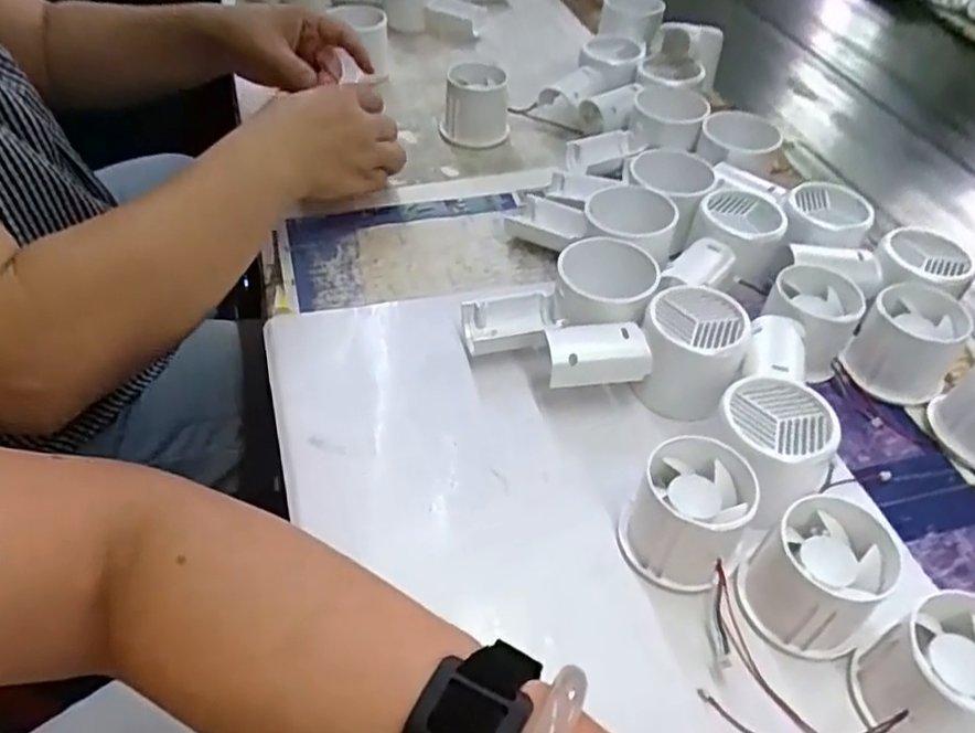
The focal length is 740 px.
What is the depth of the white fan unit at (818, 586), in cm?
33.2
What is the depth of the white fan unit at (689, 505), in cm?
35.1
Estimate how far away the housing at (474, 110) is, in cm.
61.6
